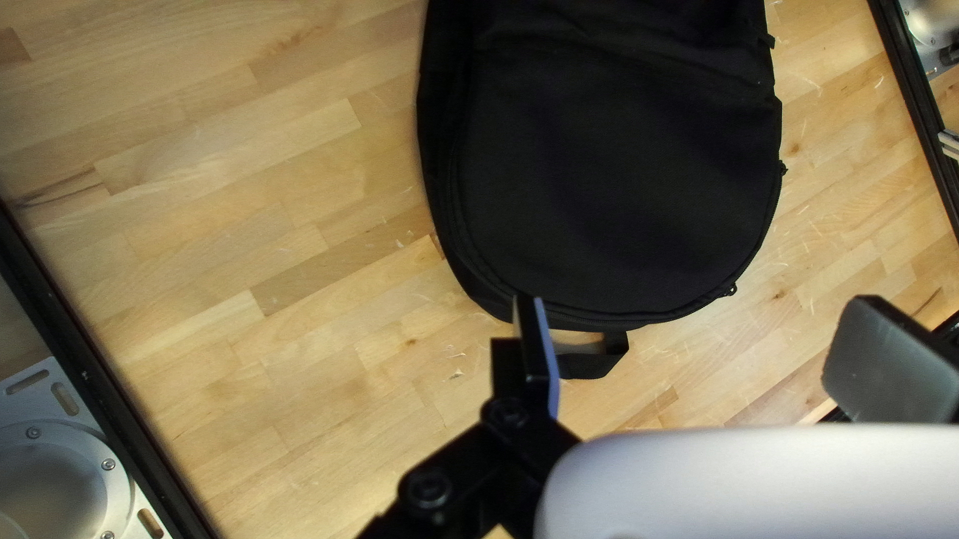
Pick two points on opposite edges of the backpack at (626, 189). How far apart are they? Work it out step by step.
True span ≈ 30.9 cm
Opposite edges: (426, 189), (779, 189)
Span in pixels = 779 - 426 = 353 px
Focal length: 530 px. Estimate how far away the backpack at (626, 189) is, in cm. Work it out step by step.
Distance from the camera = focal length × true span / span in pixels = 530 × 30.9 / 353 = 46.4 cm
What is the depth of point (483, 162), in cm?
40.9
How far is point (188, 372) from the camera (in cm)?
43.1
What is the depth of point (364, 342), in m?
0.47
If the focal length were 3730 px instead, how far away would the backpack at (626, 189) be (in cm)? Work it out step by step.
Distance from the camera = focal length × true span / span in pixels = 3730 × 30.9 / 353 = 326.5 cm
